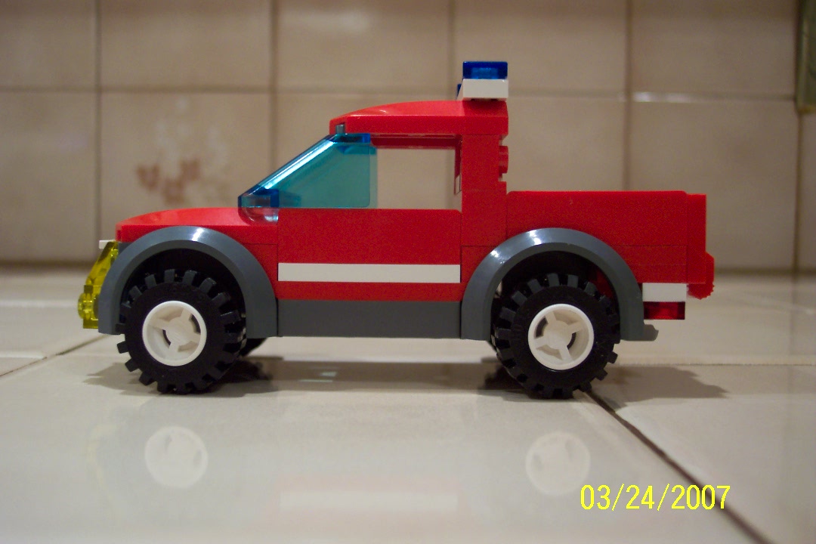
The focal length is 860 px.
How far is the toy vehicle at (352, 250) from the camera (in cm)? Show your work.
Edge pixels: (86, 278), (714, 286)
Actual size ≈ 12.1 cm
Size in pixels = √((714 − 86)² + (286 − 278)²) = 628 px
Distance from the camera = focal length × actual size ÷ size in pixels = 860 × 12.1 ÷ 628 = 16.6 cm
